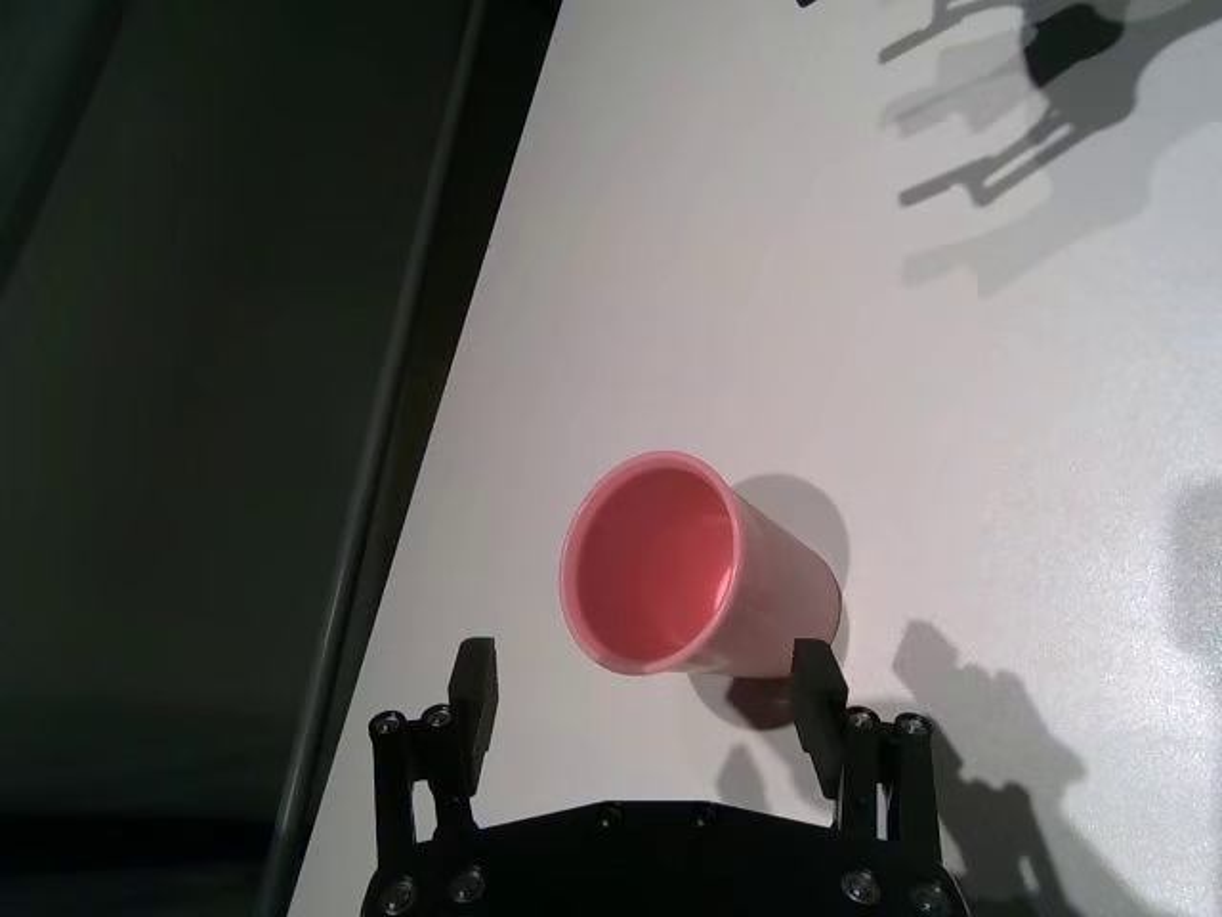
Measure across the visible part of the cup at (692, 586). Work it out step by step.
Physical span ≈ 5.8 cm
Opposite edges: (623, 673), (755, 510)
Apparent span = √((755 − 623)² + (673 − 510)²) = 210 px
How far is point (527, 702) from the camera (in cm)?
34.1
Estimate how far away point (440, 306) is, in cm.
90.4
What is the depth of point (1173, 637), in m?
0.194
